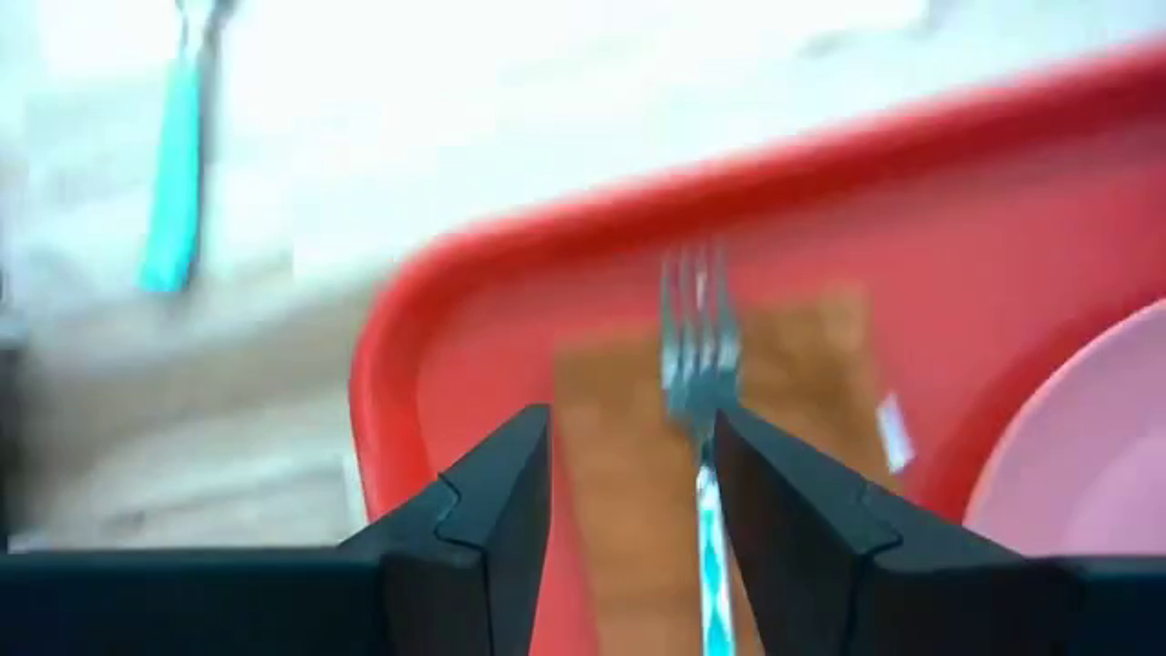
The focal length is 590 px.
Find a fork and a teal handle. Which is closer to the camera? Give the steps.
Fork: at (698, 345), depth ~ 22.9 cm
Teal handle: at (172, 243), depth ~ 27.7 cm
Compare the depths: 22.9 < 27.7
Closer to the camera: fork
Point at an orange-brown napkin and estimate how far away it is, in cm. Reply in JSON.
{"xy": [808, 370], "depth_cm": 22.1}
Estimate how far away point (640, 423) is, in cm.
23.0
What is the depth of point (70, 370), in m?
0.285
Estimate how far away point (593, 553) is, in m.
0.232
